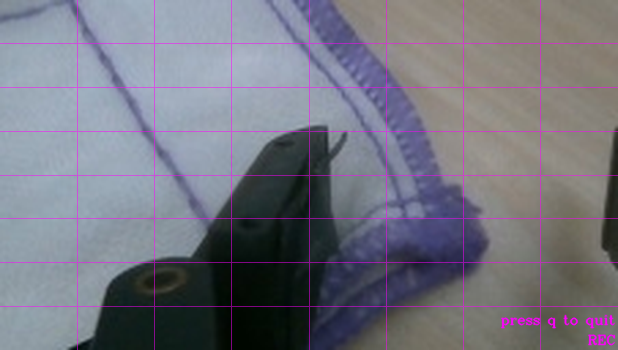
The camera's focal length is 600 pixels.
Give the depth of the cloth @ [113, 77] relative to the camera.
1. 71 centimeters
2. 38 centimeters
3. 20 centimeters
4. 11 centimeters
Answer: 4. 11 centimeters
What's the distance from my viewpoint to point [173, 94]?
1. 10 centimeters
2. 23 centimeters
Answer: 1. 10 centimeters
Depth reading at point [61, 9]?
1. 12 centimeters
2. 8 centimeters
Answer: 1. 12 centimeters
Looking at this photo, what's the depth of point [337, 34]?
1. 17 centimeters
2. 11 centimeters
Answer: 2. 11 centimeters
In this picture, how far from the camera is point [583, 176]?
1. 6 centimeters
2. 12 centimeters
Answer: 2. 12 centimeters
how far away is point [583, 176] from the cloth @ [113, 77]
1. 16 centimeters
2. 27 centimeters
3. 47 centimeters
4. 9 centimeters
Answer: 4. 9 centimeters
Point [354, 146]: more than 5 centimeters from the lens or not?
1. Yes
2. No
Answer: 1. Yes
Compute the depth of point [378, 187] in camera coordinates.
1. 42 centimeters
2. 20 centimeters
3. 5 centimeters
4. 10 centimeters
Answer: 4. 10 centimeters
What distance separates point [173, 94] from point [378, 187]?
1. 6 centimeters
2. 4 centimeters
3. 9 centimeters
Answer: 2. 4 centimeters
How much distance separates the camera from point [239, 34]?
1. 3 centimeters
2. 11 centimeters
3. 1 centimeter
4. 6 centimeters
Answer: 2. 11 centimeters
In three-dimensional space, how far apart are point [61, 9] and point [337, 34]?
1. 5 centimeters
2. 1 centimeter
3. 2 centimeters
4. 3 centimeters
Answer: 1. 5 centimeters
